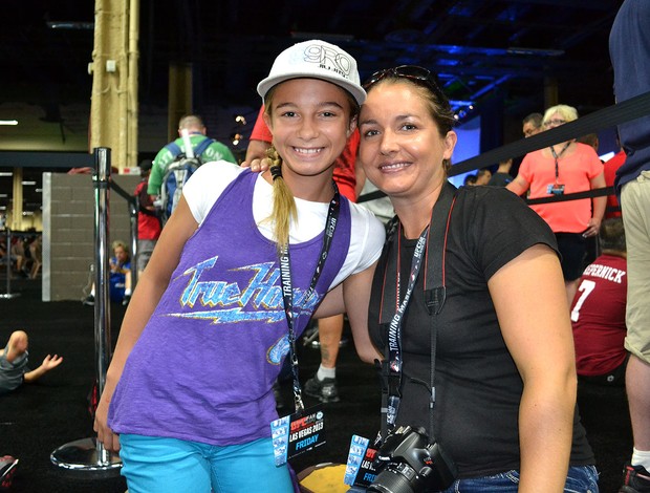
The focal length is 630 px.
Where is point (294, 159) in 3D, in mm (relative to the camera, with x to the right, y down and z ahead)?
(-79, -220, 1592)

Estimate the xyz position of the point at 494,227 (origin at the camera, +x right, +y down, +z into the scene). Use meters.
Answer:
(0.34, -0.04, 1.27)

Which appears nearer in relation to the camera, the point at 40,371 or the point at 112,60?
the point at 40,371

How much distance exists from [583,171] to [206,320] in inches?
139

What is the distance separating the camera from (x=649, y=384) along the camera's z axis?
2.05 meters

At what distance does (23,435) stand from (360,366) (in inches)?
86.5

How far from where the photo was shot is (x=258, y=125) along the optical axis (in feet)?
9.39

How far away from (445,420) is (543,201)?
231cm

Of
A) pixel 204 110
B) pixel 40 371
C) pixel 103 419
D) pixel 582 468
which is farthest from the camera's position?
pixel 204 110

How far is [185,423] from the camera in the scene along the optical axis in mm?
1423

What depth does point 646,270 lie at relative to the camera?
205 centimetres

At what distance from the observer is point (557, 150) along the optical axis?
14.3ft

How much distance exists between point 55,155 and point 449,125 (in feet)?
5.35

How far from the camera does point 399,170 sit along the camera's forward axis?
1.47 metres

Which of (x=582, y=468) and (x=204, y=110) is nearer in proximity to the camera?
(x=582, y=468)

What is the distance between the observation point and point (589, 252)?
7.75 m

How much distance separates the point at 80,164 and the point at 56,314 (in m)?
5.54

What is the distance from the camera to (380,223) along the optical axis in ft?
5.65

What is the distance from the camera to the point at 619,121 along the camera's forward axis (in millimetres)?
1398

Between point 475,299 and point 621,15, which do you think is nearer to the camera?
point 475,299

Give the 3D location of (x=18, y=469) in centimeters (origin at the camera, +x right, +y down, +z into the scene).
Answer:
(-122, 88, 248)

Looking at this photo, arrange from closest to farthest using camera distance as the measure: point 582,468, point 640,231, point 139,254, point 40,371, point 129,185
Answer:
point 582,468
point 640,231
point 40,371
point 139,254
point 129,185

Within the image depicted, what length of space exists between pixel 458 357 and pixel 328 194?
1.94 ft
